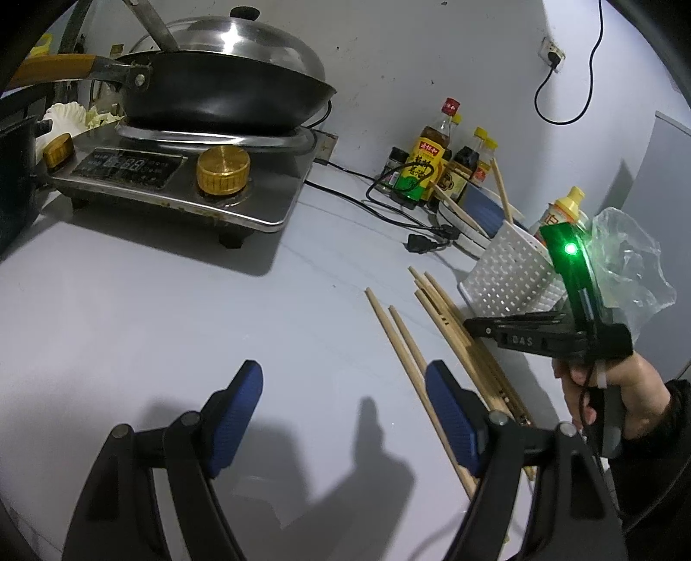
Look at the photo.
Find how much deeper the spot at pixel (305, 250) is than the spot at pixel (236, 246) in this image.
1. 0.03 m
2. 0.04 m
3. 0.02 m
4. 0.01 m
2
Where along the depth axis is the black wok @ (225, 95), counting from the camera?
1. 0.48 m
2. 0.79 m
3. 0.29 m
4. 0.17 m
4
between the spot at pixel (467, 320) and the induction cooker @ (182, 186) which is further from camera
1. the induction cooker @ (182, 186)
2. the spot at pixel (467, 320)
2
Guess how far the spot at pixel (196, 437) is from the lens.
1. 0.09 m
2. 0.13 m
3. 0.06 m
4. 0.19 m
3
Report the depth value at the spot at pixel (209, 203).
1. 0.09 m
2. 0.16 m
2
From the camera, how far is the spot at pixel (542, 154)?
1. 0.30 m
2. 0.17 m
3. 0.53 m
3
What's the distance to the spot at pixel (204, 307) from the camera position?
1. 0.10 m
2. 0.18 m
2
